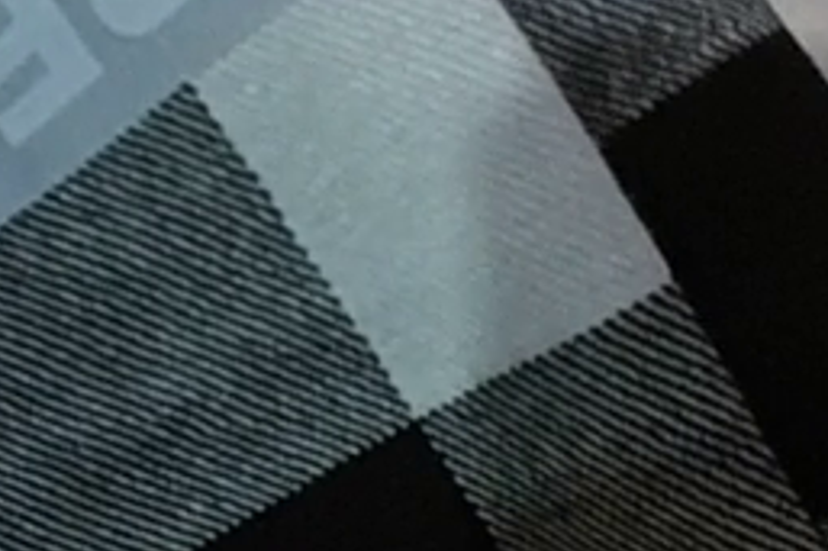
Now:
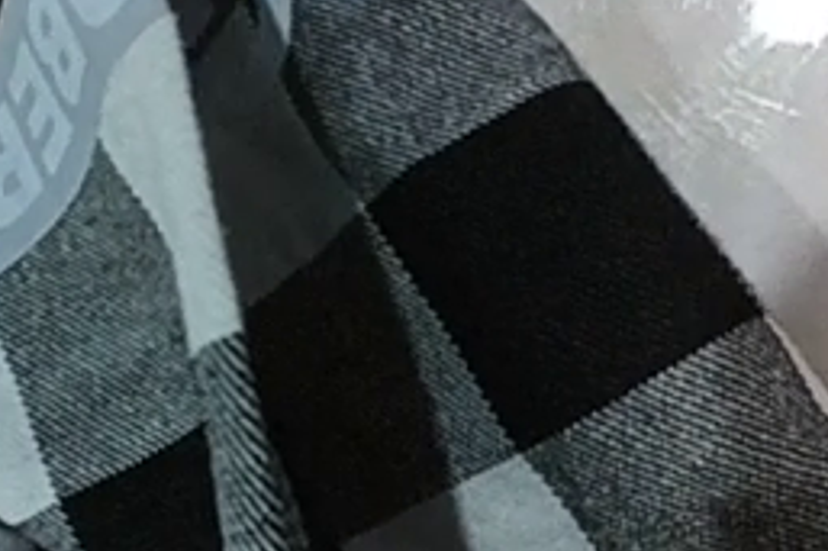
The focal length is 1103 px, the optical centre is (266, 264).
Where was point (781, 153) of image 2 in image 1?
out of view
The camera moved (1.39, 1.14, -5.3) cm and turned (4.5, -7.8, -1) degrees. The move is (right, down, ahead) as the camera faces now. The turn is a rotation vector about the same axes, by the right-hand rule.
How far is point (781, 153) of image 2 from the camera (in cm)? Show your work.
In image 1: out of view, so can't triangulate
Depth by eye ≈ 12.8 cm
